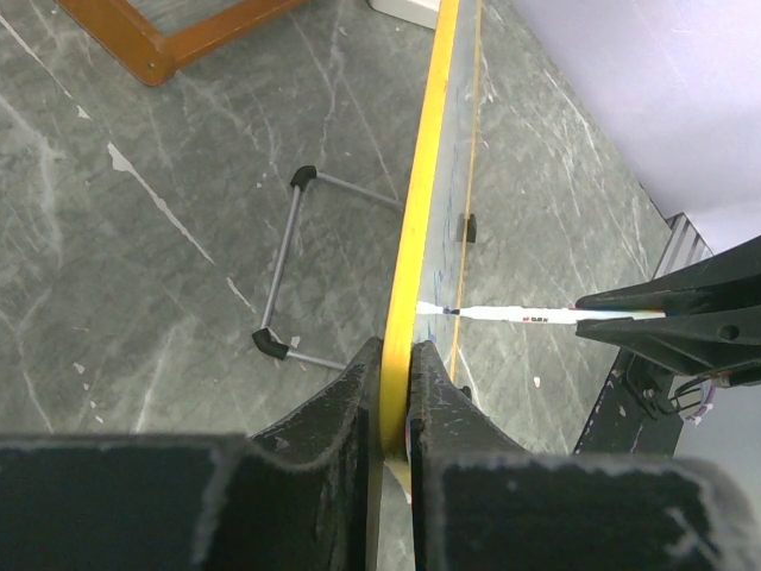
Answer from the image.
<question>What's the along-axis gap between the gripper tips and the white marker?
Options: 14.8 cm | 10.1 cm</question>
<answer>10.1 cm</answer>
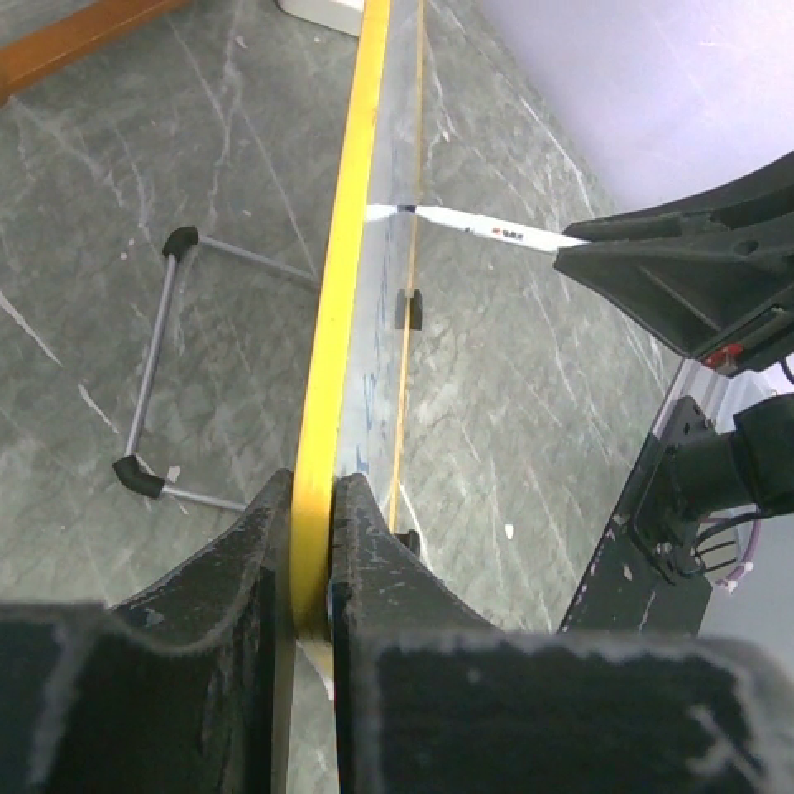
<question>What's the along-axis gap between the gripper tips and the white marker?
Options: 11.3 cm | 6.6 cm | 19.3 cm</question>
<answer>19.3 cm</answer>
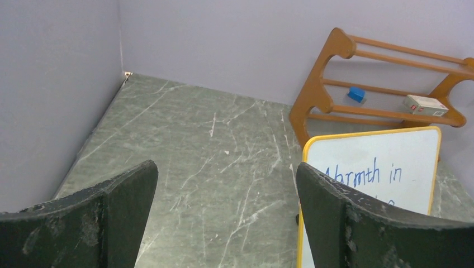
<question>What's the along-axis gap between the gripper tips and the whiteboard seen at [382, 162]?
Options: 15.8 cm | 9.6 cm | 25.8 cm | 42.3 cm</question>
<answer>15.8 cm</answer>
